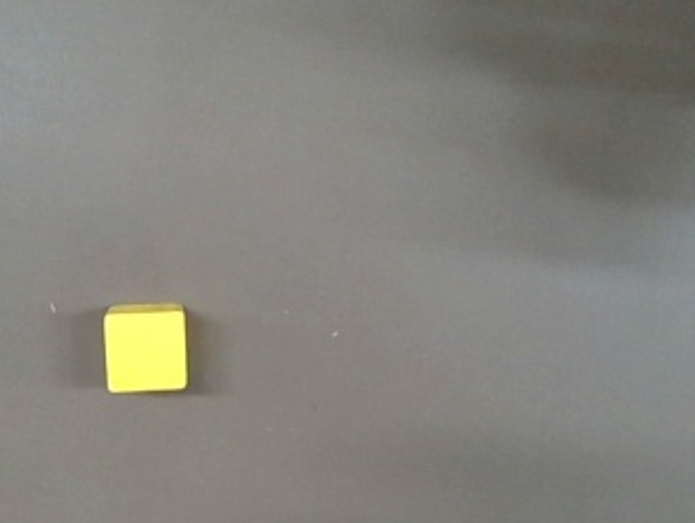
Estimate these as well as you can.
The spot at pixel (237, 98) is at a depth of 56.2 cm.
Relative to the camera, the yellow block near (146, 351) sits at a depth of 51.5 cm.
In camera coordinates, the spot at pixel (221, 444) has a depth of 57.7 cm.
